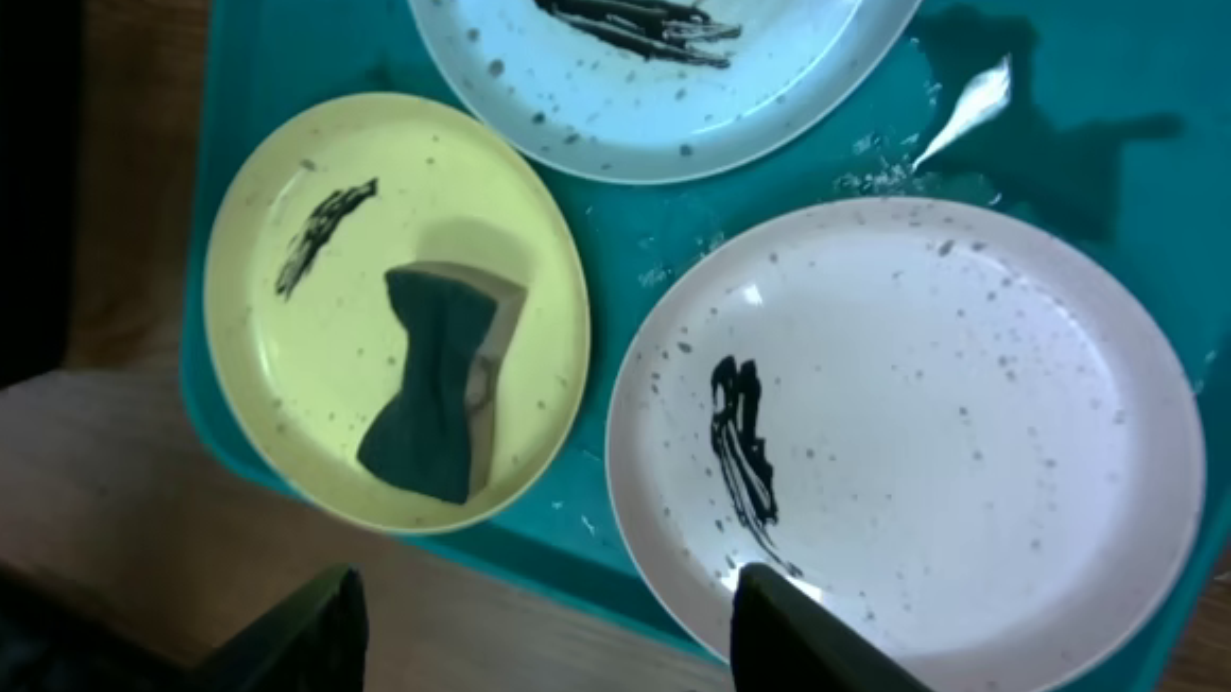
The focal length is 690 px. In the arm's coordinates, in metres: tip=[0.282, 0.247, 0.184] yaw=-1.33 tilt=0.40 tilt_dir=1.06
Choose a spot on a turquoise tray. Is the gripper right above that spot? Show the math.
Turquoise tray: at (1106, 162)
Going straight down, the gripper lands at: (690, 363)
Error right in the picture ≈ 0.132 m
Error up in the picture ≈ 0.075 m
Picture right, in the arm's axes = (cos(yaw), sin(yaw)) = (cos(-1.33), sin(-1.33)) = (0.238, -0.971)
Picture up, in the arm's axes = (-sin(yaw), cos(yaw)) = (0.971, 0.238)
Move = error right * picture right + error up * picture up = 0.132 * (0.238, -0.971) + 0.075 * (0.971, 0.238) = (0.104, -0.110) m
Target = tip + move = (0.282, 0.247) + (0.104, -0.110) = (0.386, 0.137) m
Distance to move = sqrt(0.104^2 + (-0.110)^2) = 0.151 m
Lined up (within 0.02 m)? 0.151 >= 0.02, so no
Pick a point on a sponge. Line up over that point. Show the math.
Sponge: at (427, 446)
Going straight down, the gripper lands at: (690, 363)
Error right in the picture ≈ -0.102 m
Error up in the picture ≈ -0.036 m
Picture right, in the arm's axes = (cos(yaw), sin(yaw)) = (cos(-1.33), sin(-1.33)) = (0.238, -0.971)
Picture up, in the arm's axes = (-sin(yaw), cos(yaw)) = (0.971, 0.238)
Move = error right * picture right + error up * picture up = -0.102 * (0.238, -0.971) + (-0.036) * (0.971, 0.238) = (-0.059, 0.090) m
Target = tip + move = (0.282, 0.247) + (-0.059, 0.090) = (0.223, 0.337) m
Distance to move = sqrt((-0.059)^2 + 0.090^2) = 0.108 m
Lined up already (within 0.02 m)? 0.108 >= 0.02, so no
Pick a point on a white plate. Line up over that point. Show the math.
White plate: at (979, 427)
Going straight down, the gripper lands at: (690, 363)
Error right in the picture ≈ 0.103 m
Error up in the picture ≈ -0.018 m
Picture right, in the arm's axes = (cos(yaw), sin(yaw)) = (cos(-1.33), sin(-1.33)) = (0.238, -0.971)
Picture up, in the arm's axes = (-sin(yaw), cos(yaw)) = (0.971, 0.238)
Move = error right * picture right + error up * picture up = 0.103 * (0.238, -0.971) + (-0.018) * (0.971, 0.238) = (0.007, -0.104) m
Target = tip + move = (0.282, 0.247) + (0.007, -0.104) = (0.289, 0.143) m
Distance to move = sqrt(0.007^2 + (-0.104)^2) = 0.104 m
Lined up already (within 0.02 m)? 0.104 >= 0.02, so no
